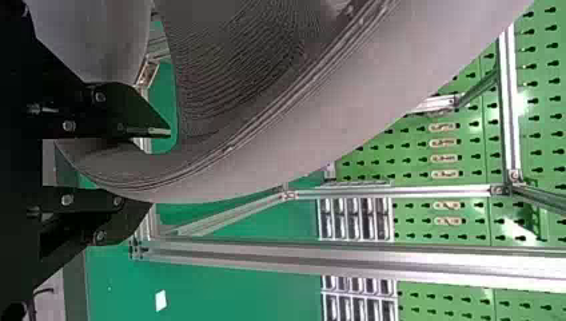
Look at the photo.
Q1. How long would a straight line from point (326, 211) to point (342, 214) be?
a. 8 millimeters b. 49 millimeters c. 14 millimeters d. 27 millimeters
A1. b

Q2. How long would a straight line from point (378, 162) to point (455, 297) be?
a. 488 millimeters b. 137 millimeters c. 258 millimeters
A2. a

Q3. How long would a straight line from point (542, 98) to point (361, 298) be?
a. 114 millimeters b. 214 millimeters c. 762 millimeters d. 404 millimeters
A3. c

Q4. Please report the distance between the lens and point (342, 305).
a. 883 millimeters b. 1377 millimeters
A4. a

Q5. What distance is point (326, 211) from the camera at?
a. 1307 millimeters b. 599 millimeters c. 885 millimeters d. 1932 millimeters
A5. c

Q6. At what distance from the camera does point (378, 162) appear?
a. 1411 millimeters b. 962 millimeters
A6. b

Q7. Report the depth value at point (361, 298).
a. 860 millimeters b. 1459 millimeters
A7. a

